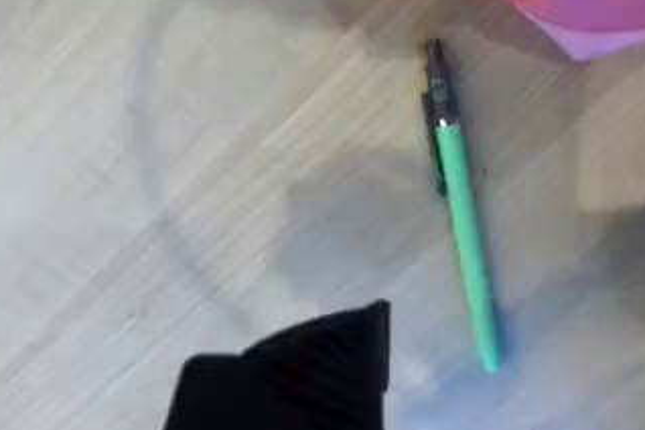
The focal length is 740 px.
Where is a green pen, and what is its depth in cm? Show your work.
Pixel: (461, 222)
Edge pixels: (429, 42), (492, 373)
Apparent size = sqrt((492 - 429)^2 + (373 - 42)^2) = 337 px
Real size: about 14.5 cm
Depth = focal length * real size / apparent size = 740 * 14.5 / 337 = 31.8 cm
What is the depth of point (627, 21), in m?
0.267
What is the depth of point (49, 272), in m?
0.331
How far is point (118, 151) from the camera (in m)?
0.315
